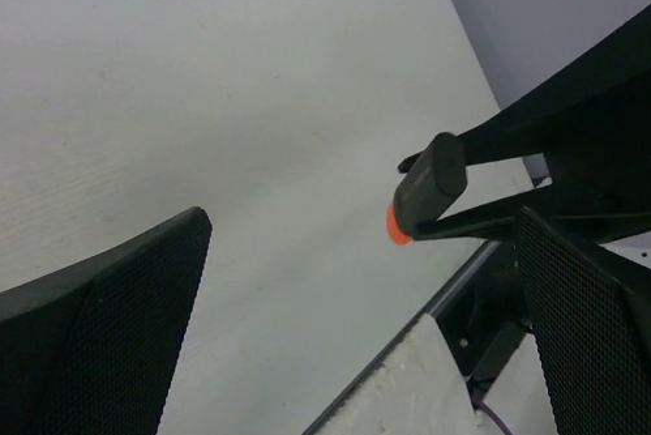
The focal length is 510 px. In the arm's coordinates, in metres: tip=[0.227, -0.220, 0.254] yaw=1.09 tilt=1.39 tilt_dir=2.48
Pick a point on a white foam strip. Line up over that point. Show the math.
White foam strip: at (414, 401)
Going straight down, the gripper lands at: (75, 328)
Offset right in the image ≈ 0.302 m
Offset up in the image ≈ -0.034 m
Image right, in the arm's axes = (cos(yaw), sin(yaw)) = (cos(1.09), sin(1.09)) = (0.462, 0.887)
Image up, in the arm's axes = (-sin(yaw), cos(yaw)) = (-0.887, 0.462)
Move = offset right · image right + offset up · image up = 0.302 · (0.462, 0.887) + (-0.034) · (-0.887, 0.462) = (0.170, 0.252) m
Target = tip + move = (0.227, -0.220) + (0.170, 0.252) = (0.397, 0.032) m
Distance to move = √(0.170² + 0.252²) = 0.304 m
Lined up before moving (within 0.02 m)? 0.304 ≥ 0.02, so no
